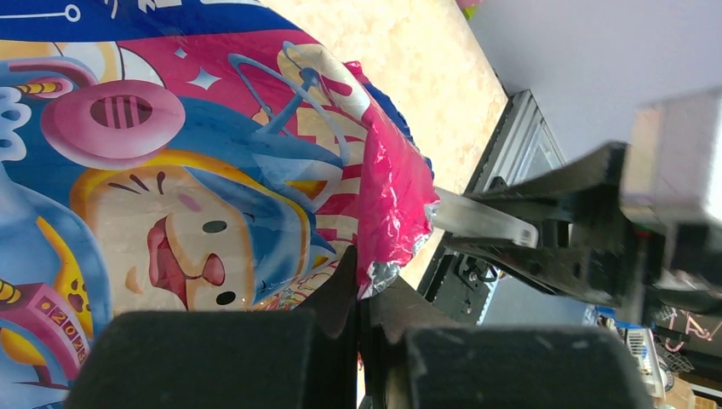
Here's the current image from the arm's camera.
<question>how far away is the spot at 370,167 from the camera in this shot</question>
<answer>4.0 in.</answer>
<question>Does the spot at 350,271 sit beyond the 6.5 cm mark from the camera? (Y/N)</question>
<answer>Y.</answer>
